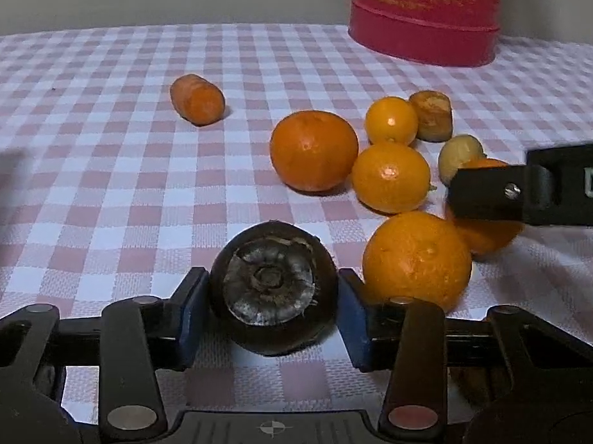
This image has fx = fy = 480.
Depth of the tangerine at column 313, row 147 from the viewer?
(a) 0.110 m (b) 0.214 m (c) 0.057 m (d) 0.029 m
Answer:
b
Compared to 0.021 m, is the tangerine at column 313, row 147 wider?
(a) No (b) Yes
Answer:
b
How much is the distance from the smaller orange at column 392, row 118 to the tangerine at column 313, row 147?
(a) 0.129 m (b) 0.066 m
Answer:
b
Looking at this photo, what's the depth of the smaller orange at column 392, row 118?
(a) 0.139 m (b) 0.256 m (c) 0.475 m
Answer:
b
